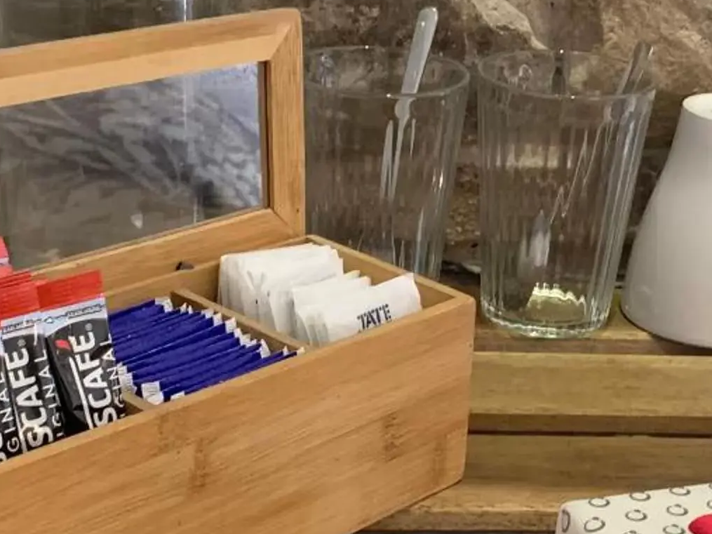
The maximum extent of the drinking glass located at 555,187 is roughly 11.6 centimeters.
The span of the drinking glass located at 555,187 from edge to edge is 6.2 centimeters.
